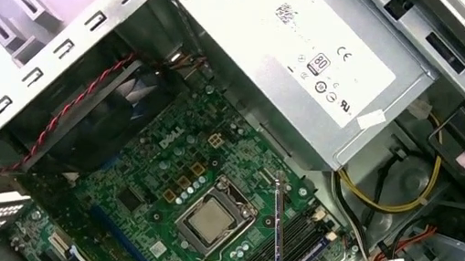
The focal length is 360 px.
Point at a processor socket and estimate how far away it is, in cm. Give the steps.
Location: (221, 214)
Opposite edges: (191, 245), (241, 194)
Apparent size = sqrt((241 - 191)**2 + (245 - 194)**2) = 71 px
Real size ~ 6.6 cm
Depth = focal length * real size / apparent size = 360 * 6.6 / 71 = 33.5 cm
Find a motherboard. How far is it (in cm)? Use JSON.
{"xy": [154, 243], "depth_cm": 34.3}
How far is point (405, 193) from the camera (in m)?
0.352
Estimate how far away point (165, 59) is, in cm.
30.4
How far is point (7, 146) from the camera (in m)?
0.208
